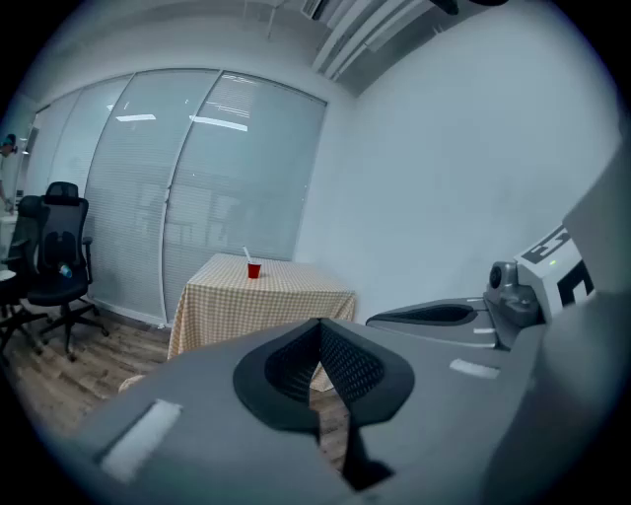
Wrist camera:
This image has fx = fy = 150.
From the camera's point of view, which is nearer: the spot at pixel column 322, row 187 or the spot at pixel column 421, row 296? spot at pixel column 421, row 296
From the camera's point of view, which is nearer: the spot at pixel column 442, row 284 or the spot at pixel column 403, row 127? spot at pixel column 442, row 284
From the camera's point of view, which is nearer: the spot at pixel column 444, row 277 or the spot at pixel column 411, row 243? spot at pixel column 444, row 277
Please tell me the depth of the spot at pixel column 366, row 316 as seen from the camera. In millimeters, please. A rough figure will do. Just the number. 753
need distance the spot at pixel column 444, row 277 to the spot at pixel column 403, row 127
In millimeters, please. A rough figure will do. Just the number. 807
